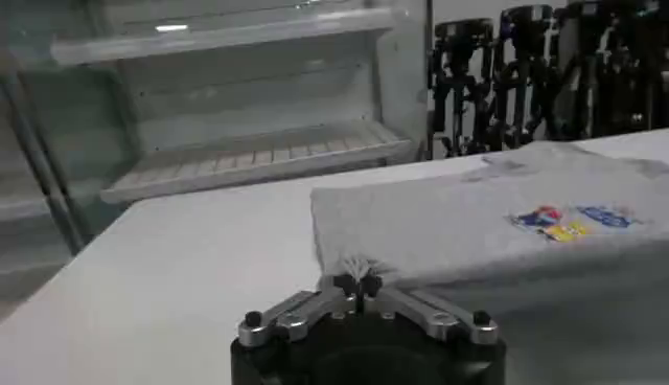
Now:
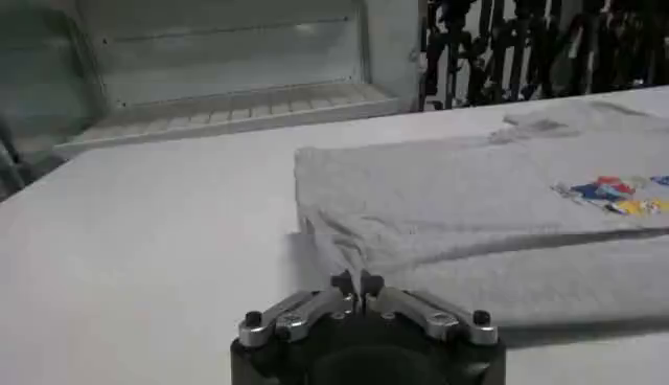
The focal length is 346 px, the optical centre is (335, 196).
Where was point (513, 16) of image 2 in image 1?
[514, 58]
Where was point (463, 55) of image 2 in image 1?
[468, 98]
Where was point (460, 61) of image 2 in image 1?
[465, 103]
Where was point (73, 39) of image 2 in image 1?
[116, 93]
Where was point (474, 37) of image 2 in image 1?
[477, 81]
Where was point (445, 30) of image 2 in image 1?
[450, 75]
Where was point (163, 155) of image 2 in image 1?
[204, 205]
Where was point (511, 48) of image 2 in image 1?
[513, 89]
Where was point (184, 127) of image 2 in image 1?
[213, 171]
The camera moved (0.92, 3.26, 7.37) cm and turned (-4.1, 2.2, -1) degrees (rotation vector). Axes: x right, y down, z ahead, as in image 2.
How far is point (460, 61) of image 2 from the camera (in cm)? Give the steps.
Same point in image 1: (465, 103)
Lens distortion: small
Corrected for the turn = (465, 103) rotated by (4.1, -2.2, 1) degrees = (455, 80)
Disparity in y = 80 - 61 = 19 px
Pixels from centre = 80 - 196 = -116 px
Depth = (focal length * move down - pixels from centre * move ahead) / disparity = (346 * 3.26 - (-116) * 7.37) / 19 = (1127.96 - (-854.92)) / 19 = 1982.88 / 19 = 104.4 cm
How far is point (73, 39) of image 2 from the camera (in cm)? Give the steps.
Same point in image 1: (116, 93)
Lens distortion: small
Corrected for the turn = (116, 93) rotated by (4.1, -2.2, 1) degrees = (93, 58)
Disparity in x = 93 - 73 = 20 px
Pixels from centre = 93 - 335 = -242 px
Depth = (focal length * move right - pixels from centre * move ahead) / disparity = (346 * 0.92 - (-242) * 7.37) / 20 = (318.32 - (-1783.54)) / 20 = 2101.86 / 20 = 105.1 cm
